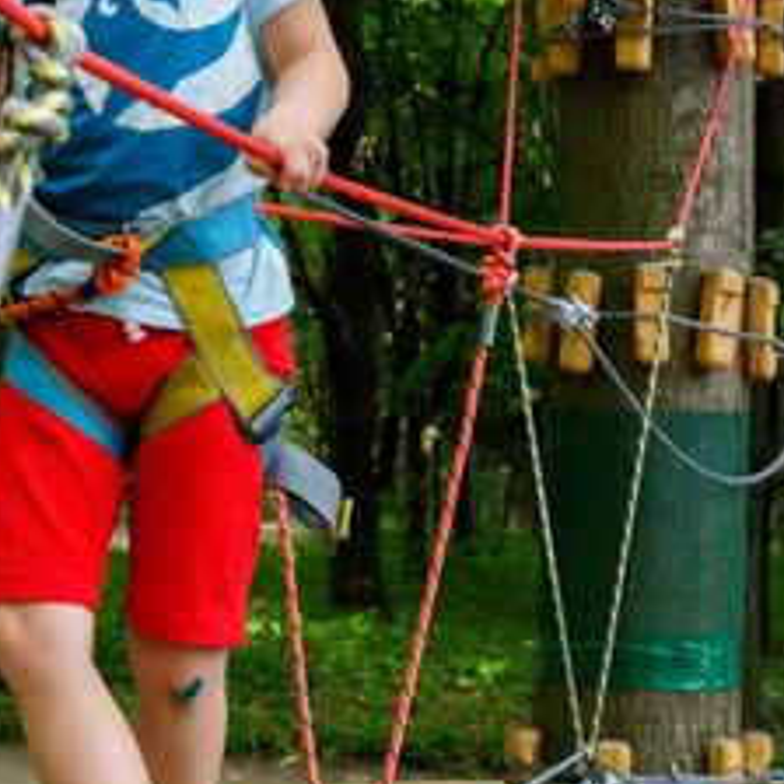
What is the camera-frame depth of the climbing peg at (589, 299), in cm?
434.0
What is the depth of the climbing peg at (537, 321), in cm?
439.5
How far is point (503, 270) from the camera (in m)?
3.678
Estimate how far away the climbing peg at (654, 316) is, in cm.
432.0
